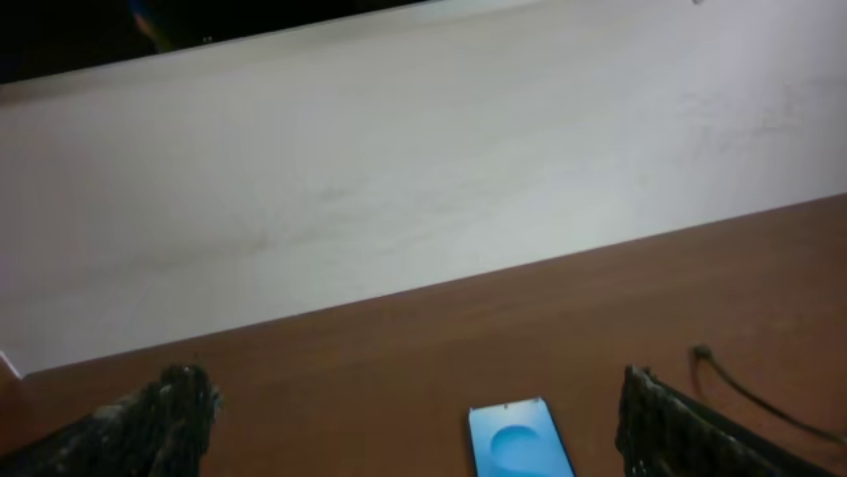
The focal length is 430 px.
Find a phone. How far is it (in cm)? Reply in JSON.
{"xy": [519, 449], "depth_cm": 36.1}
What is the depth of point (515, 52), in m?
0.561
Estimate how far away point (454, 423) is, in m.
0.404
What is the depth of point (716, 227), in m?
0.667
